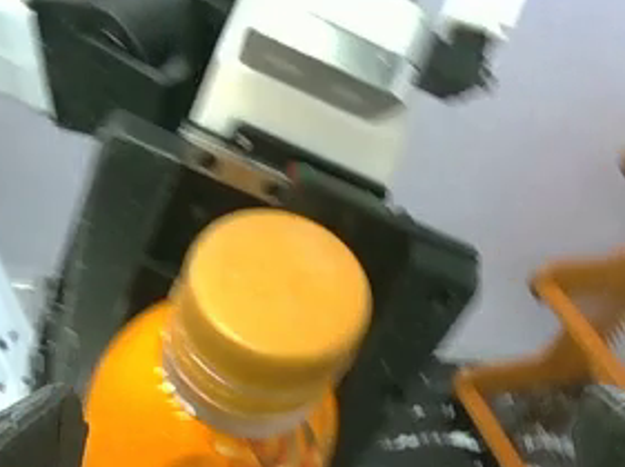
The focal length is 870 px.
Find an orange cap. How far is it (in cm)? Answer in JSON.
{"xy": [270, 299], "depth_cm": 17.7}
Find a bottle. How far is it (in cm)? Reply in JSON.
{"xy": [212, 405], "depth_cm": 18.8}
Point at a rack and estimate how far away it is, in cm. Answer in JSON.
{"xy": [597, 294], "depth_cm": 85.3}
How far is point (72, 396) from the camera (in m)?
0.14
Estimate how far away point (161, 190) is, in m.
0.23
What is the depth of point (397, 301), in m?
0.24
